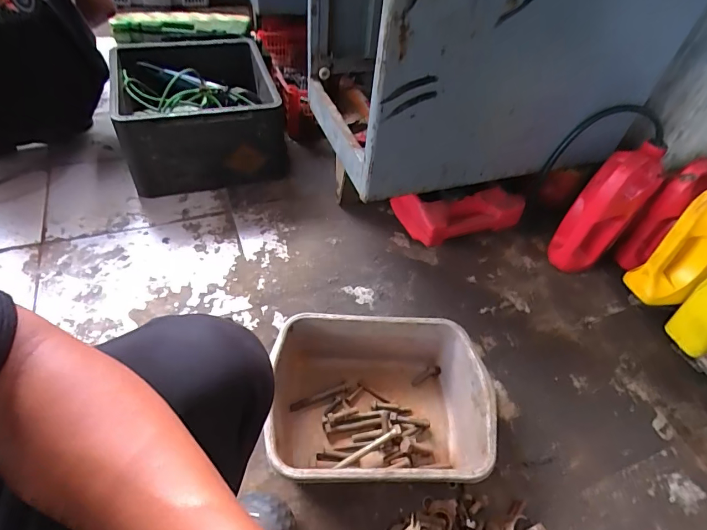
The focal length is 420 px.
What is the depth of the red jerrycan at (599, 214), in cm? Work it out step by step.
Edge pixels: (656, 145), (556, 268)
True size ~ 34.0 cm
Size in pixels = sqrt((656 - 556)**2 + (268 - 145)**2) = 159 px
Distance = focal length * true size / size in pixels = 420 * 34.0 / 159 = 89.8 cm
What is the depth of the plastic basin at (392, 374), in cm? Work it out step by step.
Edge pixels: (264, 423), (497, 422)
True size ~ 38.8 cm
Size in pixels = sqrt((497 - 264)**2 + (423 - 422)**2) = 233 px
Distance = focal length * true size / size in pixels = 420 * 38.8 / 233 = 69.9 cm
